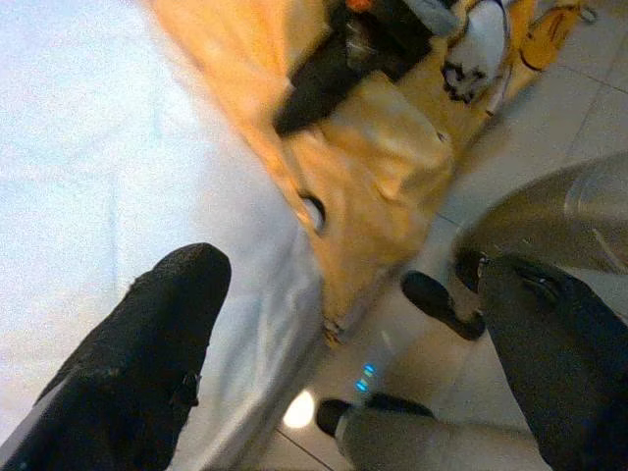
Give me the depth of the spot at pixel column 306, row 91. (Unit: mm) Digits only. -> 235
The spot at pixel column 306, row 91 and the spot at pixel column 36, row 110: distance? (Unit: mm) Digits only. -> 178
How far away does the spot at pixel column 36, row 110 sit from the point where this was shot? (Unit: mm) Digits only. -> 260
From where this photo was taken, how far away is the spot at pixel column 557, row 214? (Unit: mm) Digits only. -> 351
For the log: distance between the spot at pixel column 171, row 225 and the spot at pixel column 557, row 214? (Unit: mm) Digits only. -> 320
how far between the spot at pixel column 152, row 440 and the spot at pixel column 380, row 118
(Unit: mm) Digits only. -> 259
